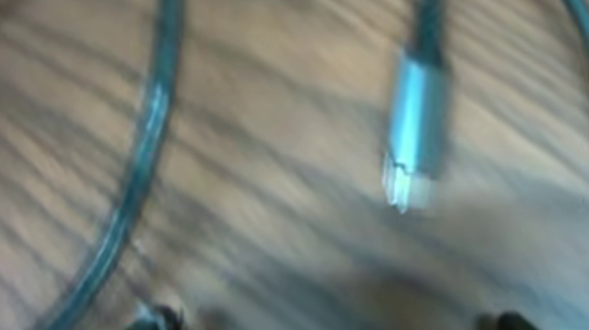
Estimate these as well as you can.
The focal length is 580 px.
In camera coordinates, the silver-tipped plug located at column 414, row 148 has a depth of four inches.
